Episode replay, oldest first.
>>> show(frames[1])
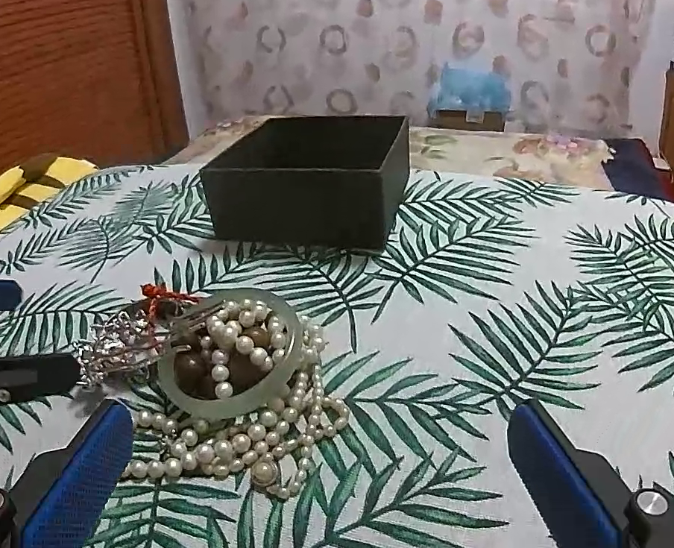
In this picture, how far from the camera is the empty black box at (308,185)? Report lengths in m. ~0.285 m
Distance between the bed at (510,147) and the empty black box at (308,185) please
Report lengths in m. ~1.160 m
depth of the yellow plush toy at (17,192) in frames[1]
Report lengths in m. ~0.673 m
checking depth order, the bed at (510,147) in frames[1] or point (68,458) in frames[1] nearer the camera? point (68,458) in frames[1]
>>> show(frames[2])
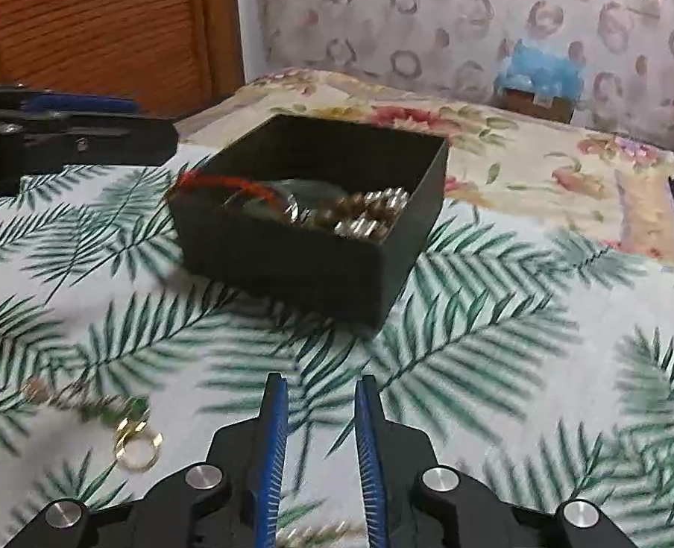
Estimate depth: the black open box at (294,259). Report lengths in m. ~0.223 m
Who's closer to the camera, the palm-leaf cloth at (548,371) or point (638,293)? the palm-leaf cloth at (548,371)
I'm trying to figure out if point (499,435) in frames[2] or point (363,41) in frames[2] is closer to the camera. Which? point (499,435) in frames[2]
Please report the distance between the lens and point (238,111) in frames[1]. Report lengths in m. ~2.321 m
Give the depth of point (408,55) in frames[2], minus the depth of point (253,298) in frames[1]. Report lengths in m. 1.724 m
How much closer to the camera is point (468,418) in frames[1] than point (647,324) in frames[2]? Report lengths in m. 0.037 m
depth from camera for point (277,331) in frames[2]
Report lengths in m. ~0.234 m
